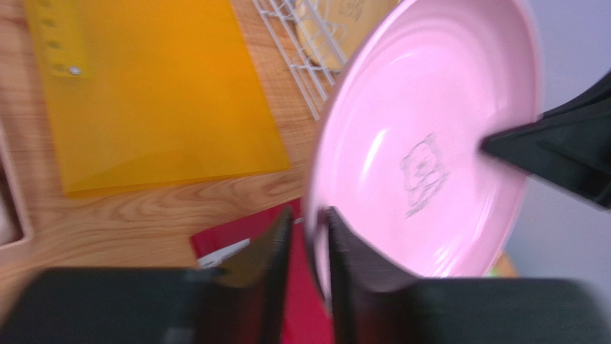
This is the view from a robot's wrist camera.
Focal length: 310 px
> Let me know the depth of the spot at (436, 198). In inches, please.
8.2 in
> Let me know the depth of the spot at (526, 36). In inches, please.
7.5 in
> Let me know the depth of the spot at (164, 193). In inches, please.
11.5 in
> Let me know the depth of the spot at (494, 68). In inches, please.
7.9 in
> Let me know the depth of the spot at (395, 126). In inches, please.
6.7 in
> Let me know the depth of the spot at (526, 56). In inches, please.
7.8 in
